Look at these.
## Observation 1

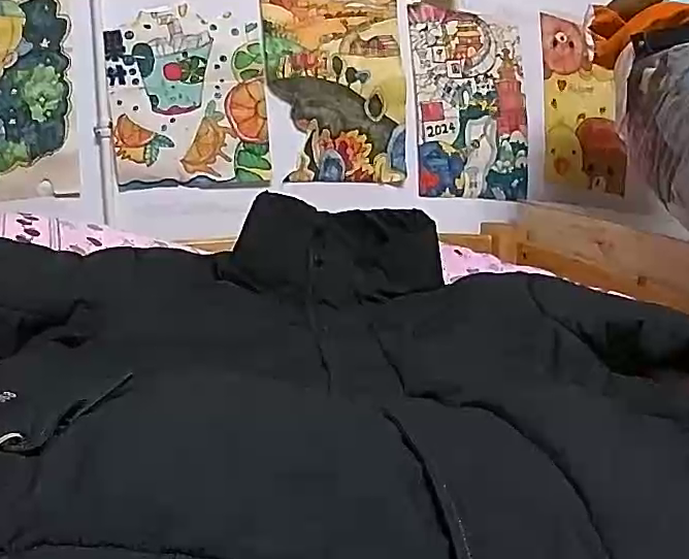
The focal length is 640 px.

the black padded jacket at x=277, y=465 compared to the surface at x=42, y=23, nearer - the black padded jacket at x=277, y=465
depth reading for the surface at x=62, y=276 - 0.546 m
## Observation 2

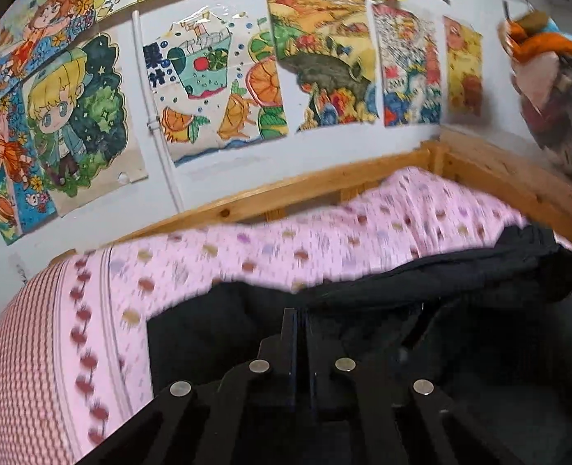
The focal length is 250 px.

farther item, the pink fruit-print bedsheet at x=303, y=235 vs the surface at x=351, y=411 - the pink fruit-print bedsheet at x=303, y=235
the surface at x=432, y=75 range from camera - 0.565 m
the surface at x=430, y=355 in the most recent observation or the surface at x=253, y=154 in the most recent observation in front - the surface at x=430, y=355 in the most recent observation
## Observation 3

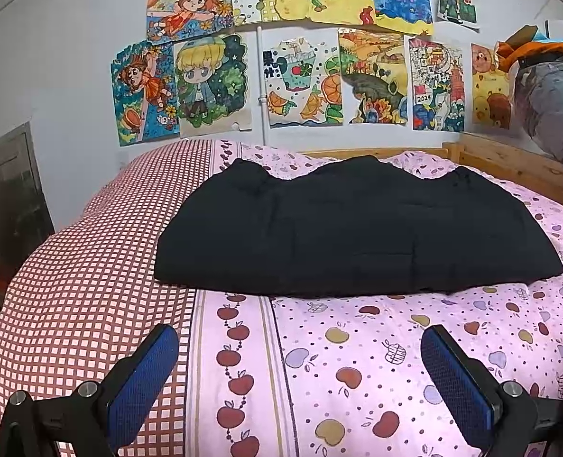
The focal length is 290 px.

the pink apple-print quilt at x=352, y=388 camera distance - 0.180 m
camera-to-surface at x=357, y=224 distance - 0.284 m
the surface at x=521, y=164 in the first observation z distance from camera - 1.252 m
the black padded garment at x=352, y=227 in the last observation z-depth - 0.282 m
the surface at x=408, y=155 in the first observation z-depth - 1.166 m
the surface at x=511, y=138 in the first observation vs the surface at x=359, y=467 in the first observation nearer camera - the surface at x=359, y=467 in the first observation
